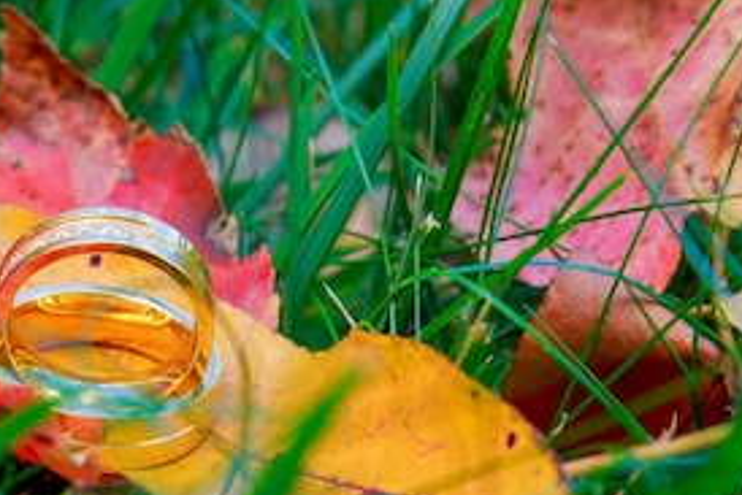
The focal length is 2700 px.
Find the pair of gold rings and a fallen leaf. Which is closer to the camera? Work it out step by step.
Pair of gold rings: pixel (106, 323), depth ≈ 25.6 cm
Fallen leaf: pixel (358, 404), depth ≈ 23.1 cm
Depths: 23.1 < 25.6
Closer: fallen leaf
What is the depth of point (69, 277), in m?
0.254
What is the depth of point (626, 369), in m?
0.250
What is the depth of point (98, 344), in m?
0.256
